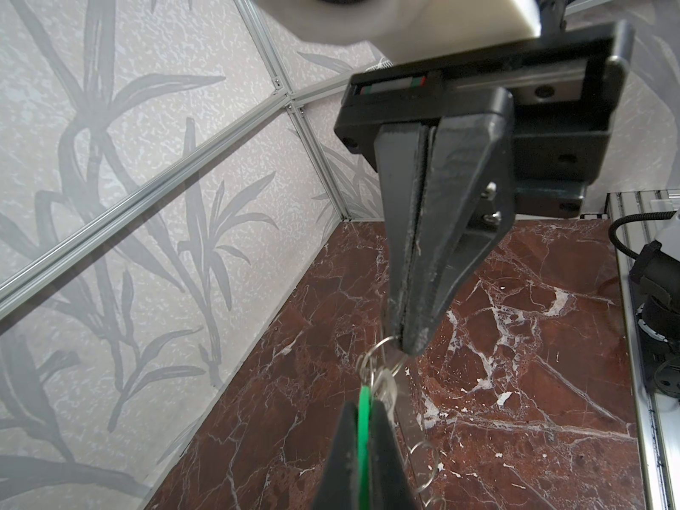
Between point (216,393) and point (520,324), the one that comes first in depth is point (520,324).
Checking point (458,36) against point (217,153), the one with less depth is point (458,36).
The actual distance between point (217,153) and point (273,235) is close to 24.3 cm.
